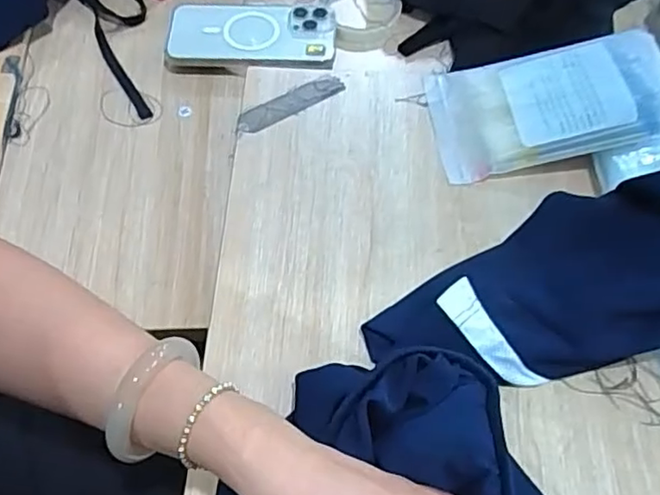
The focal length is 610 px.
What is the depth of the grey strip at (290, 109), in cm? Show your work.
Edges: (236, 132), (342, 80)
Physical span ≈ 10.1 cm
Apparent span = sqrt((342 - 236)^2 + (132 - 80)^2) = 118 px
Distance = focal length * physical span / apparent span = 610 * 10.1 / 118 = 52.2 cm
